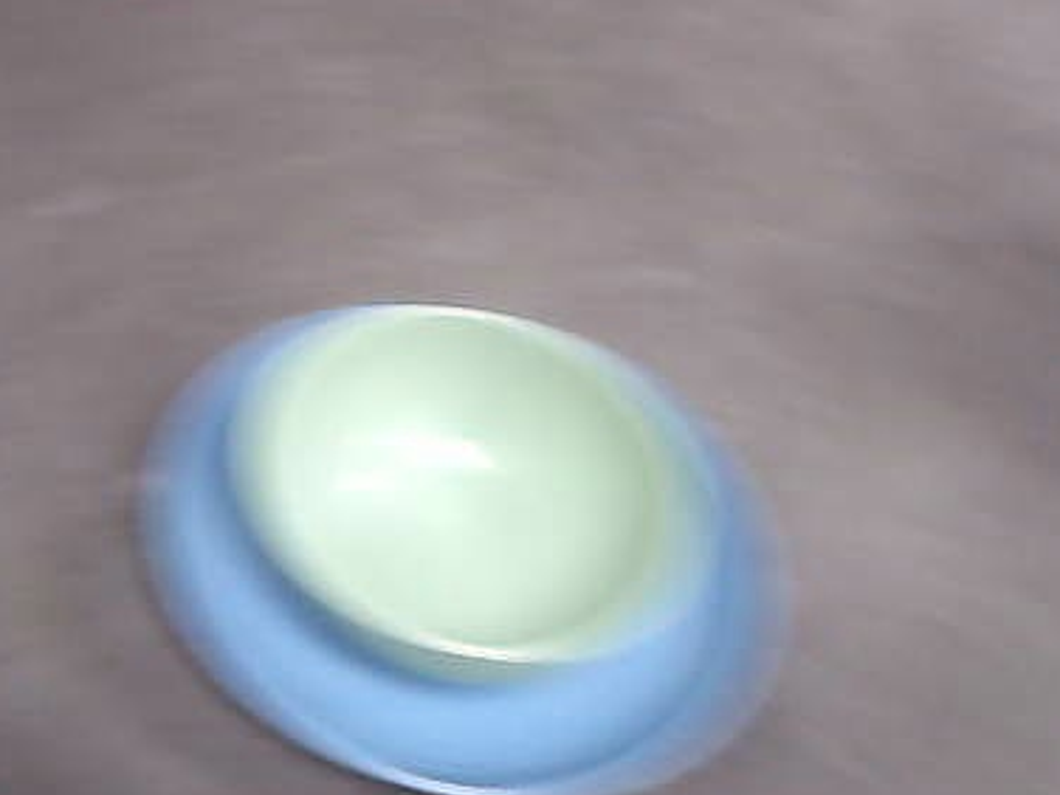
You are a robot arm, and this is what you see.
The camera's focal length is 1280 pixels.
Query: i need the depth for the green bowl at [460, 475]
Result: I'd say 45.9 centimeters.
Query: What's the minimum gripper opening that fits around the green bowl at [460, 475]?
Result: Approximately 14.5 centimeters.
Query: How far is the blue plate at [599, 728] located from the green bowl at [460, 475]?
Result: Somewhere around 10.9 centimeters.
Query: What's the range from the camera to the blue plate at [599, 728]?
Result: Approximately 41.0 centimeters.
